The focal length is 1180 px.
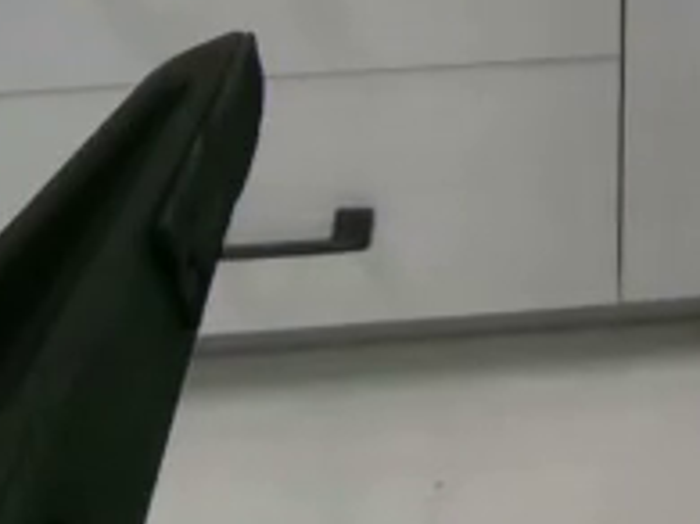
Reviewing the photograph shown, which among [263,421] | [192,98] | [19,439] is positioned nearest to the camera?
[19,439]

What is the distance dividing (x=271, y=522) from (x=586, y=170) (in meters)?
0.318

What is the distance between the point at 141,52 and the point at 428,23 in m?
0.133

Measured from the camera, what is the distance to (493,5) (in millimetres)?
519

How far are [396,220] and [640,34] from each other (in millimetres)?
183

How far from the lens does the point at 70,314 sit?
0.095 metres

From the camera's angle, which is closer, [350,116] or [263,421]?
[350,116]

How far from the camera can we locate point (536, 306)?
70.6cm

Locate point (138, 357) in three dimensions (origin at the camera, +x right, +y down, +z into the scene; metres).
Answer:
(-0.016, 0.007, 0.102)

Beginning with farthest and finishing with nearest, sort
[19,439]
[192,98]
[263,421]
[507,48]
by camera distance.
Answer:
[263,421], [507,48], [192,98], [19,439]

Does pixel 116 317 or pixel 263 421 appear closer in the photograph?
pixel 116 317

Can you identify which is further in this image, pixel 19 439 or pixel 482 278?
pixel 482 278

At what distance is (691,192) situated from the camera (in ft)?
2.012

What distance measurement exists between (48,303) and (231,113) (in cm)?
3.2

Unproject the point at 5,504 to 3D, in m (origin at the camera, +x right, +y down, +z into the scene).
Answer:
(-0.021, 0.015, 0.082)

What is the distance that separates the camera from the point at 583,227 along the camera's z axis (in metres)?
0.645

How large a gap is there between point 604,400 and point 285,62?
0.350 meters

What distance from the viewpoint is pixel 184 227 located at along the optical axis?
0.365 feet

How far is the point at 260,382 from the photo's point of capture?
2.742 ft

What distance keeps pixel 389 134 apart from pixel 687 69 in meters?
0.153

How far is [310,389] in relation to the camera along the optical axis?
82.7 cm

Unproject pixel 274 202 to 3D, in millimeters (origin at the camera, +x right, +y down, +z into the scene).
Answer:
(-38, -32, 644)

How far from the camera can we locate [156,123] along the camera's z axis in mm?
116
